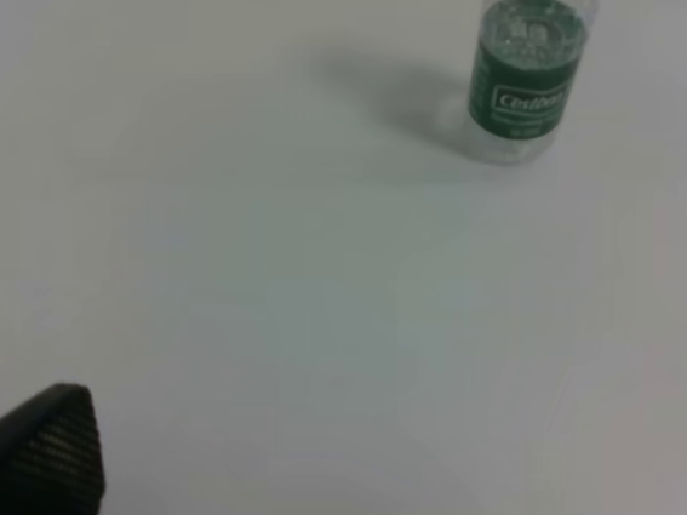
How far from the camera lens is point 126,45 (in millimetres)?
509

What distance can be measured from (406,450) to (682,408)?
0.134 meters

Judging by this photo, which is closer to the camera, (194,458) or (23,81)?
(194,458)

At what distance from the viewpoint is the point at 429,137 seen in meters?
0.457

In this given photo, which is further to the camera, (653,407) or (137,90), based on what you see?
(137,90)

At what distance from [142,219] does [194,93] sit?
0.103 meters

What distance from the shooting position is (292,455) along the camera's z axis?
0.342 m

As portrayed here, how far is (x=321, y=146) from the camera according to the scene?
1.490 feet

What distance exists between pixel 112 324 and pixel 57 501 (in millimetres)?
281

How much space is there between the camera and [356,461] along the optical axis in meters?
0.339

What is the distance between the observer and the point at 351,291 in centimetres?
39.5

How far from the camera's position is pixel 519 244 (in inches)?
16.16

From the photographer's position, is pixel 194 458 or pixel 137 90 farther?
pixel 137 90

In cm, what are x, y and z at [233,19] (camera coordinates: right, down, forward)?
(-7.8, -16.8, 52.6)

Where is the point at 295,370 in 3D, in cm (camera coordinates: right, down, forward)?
(-2.4, 5.6, 36.8)

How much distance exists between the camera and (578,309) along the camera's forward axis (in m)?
0.385

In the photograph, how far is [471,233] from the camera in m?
0.415

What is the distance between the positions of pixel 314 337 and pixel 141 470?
0.104 metres

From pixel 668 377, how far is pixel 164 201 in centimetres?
28.8

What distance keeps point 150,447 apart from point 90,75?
10.53 inches

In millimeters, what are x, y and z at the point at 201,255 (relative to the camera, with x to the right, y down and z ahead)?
(-79, -1, 410)
